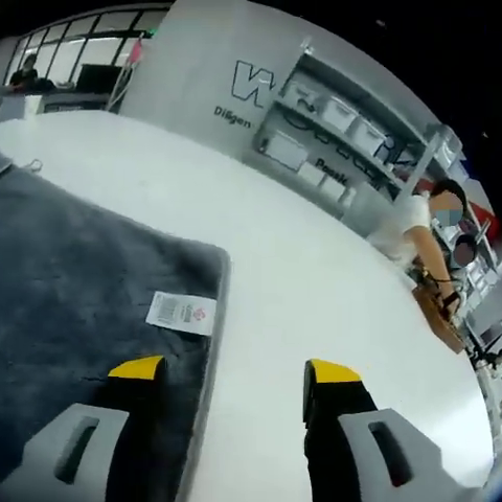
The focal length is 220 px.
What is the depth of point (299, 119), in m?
1.967
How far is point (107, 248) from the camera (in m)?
0.187
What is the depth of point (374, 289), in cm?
44.7
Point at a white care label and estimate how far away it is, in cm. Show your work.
Pixel: (182, 313)
Edges: (151, 306), (214, 318)
Size in the image = √((214 - 151)² + (318 - 306)²) = 64 px
True size ≈ 5.1 cm
Depth = focal length · true size / size in the image = 220 · 5.1 / 64 = 17.5 cm
